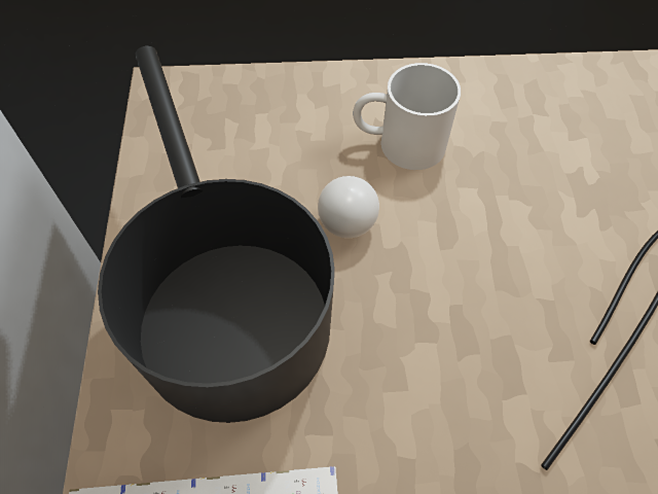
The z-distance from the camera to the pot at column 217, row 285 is 62.3 centimetres.
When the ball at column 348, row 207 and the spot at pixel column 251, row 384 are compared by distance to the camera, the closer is the spot at pixel column 251, row 384.
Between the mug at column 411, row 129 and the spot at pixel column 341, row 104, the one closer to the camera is the mug at column 411, row 129.
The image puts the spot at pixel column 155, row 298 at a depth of 61.5 centimetres.
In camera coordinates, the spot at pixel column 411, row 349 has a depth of 59.2 centimetres.
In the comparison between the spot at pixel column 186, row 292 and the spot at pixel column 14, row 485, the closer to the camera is the spot at pixel column 186, row 292.
